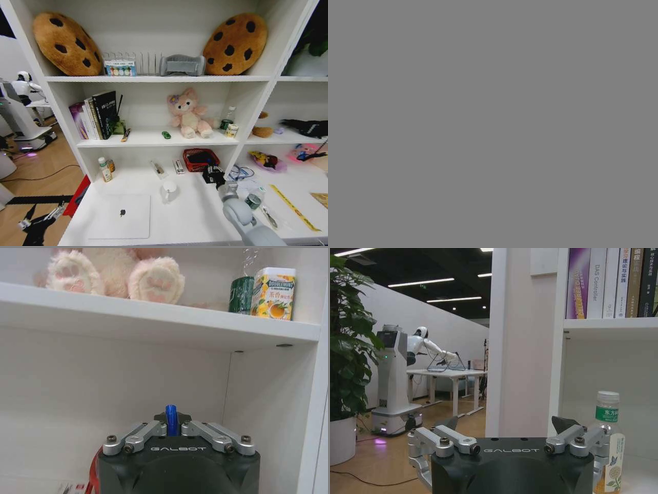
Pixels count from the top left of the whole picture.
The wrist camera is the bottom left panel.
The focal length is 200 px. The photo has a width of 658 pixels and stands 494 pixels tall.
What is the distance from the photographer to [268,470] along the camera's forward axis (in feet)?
0.919

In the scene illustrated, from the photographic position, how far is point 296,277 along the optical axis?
264 mm

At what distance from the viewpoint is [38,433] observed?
43.6 cm

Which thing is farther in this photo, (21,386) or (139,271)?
(21,386)

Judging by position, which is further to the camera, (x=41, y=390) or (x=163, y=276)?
(x=41, y=390)

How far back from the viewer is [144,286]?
0.790ft

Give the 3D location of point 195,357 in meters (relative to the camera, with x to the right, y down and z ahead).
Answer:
(0.076, -0.035, 0.448)

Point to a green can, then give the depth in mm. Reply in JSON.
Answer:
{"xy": [241, 295], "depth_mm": 309}

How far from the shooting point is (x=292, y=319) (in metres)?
0.263

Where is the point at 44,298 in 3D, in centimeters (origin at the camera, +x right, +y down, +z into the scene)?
(-11.5, -7.3, 19.7)

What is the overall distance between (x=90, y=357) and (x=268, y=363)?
0.344 m

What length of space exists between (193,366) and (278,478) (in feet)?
0.842

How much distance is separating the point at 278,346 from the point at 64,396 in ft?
1.356

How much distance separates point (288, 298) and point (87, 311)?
24.7 cm

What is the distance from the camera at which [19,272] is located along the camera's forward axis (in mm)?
414

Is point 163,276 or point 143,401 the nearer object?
point 163,276

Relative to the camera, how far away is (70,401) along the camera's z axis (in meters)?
0.436

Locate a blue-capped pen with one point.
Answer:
[170, 418]

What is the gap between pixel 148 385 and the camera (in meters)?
0.445
